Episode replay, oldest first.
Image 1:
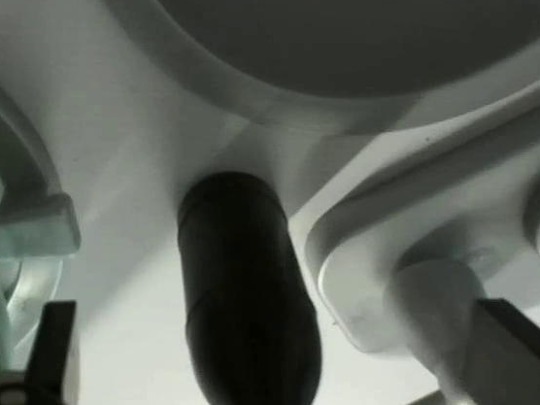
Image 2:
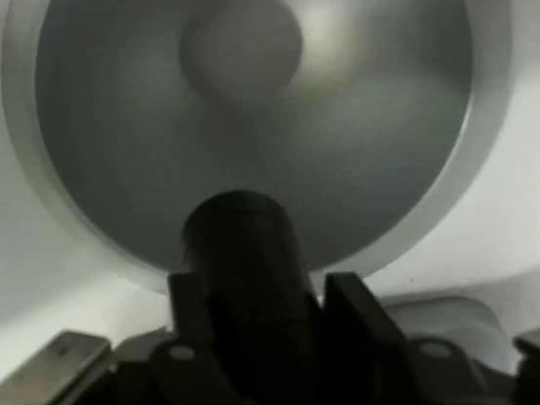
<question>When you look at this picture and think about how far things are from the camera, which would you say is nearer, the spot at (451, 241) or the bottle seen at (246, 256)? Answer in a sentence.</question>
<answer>The closer one is the bottle seen at (246, 256).</answer>
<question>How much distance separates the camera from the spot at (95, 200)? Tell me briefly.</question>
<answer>Depth: 25.0 centimeters.</answer>
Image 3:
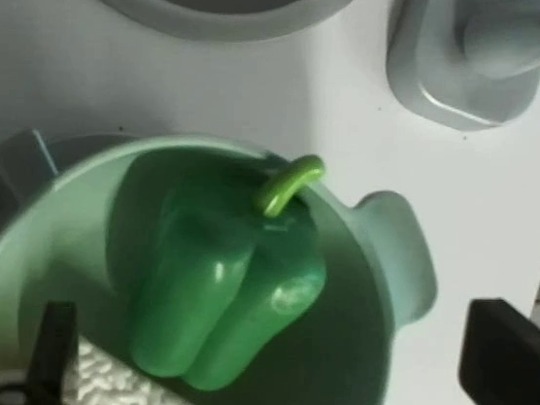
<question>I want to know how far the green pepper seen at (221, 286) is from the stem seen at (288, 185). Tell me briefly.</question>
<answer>Looks like 2.9 centimeters.</answer>
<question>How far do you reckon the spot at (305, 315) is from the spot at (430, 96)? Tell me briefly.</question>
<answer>Best guess: 11.1 centimeters.</answer>
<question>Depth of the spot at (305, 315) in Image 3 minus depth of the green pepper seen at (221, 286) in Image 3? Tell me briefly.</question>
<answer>by 3.3 centimeters</answer>
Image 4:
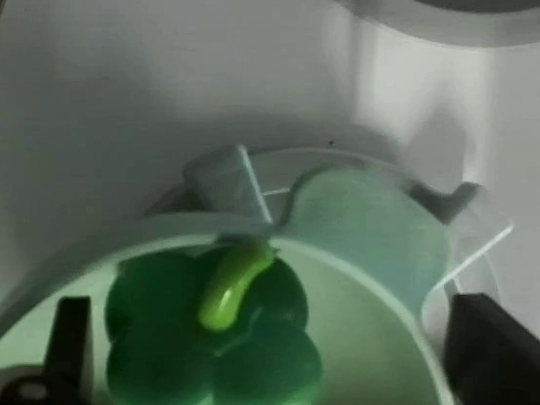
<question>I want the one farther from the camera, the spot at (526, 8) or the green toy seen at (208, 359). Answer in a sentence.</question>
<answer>That's the spot at (526, 8).</answer>
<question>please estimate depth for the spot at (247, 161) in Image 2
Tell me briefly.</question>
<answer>Looks like 27.3 centimeters.</answer>
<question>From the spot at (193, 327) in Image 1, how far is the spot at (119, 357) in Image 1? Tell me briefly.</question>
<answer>Somewhere around 7.8 centimeters.</answer>
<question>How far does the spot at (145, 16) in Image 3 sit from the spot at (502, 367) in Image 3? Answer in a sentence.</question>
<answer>The distance is about 16.6 centimeters.</answer>
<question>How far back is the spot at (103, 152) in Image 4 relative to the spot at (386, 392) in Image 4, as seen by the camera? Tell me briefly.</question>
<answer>About 4.5 centimeters.</answer>
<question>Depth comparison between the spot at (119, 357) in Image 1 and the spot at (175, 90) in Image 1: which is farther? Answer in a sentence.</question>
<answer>That would be the spot at (119, 357) in Image 1.</answer>
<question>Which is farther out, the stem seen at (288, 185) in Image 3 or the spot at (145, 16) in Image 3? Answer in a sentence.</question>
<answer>The spot at (145, 16) in Image 3 is the farther one.</answer>
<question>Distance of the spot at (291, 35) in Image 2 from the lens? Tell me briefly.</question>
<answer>Roughly 26.4 centimeters.</answer>
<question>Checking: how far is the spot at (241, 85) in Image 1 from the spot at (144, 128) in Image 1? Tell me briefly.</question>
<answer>Close to 3.0 centimeters.</answer>
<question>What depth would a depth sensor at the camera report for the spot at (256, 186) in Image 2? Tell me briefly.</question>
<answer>About 27.1 centimeters from the camera.</answer>
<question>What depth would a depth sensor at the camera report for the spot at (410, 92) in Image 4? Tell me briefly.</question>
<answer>Depth: 23.2 centimeters.</answer>
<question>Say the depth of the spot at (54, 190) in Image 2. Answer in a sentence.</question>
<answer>It's 24.4 centimeters away.</answer>
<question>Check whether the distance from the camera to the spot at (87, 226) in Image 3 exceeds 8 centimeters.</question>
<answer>yes</answer>
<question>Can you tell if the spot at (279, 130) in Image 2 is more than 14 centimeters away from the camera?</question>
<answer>yes</answer>
